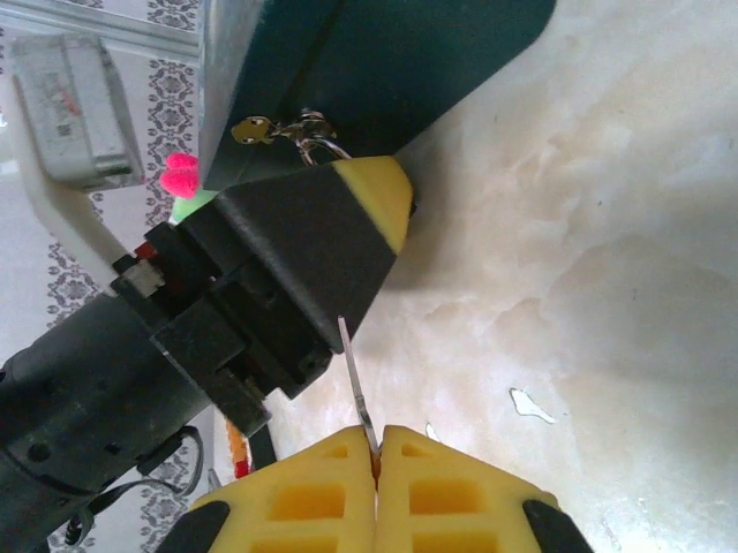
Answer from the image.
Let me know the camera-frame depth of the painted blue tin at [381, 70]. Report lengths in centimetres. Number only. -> 13.7
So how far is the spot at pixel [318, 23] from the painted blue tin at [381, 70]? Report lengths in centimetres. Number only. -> 2.8
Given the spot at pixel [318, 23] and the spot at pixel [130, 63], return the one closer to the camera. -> spot at pixel [318, 23]
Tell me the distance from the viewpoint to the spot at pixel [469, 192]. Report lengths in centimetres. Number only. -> 15.4
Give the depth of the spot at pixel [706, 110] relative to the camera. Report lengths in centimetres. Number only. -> 8.9
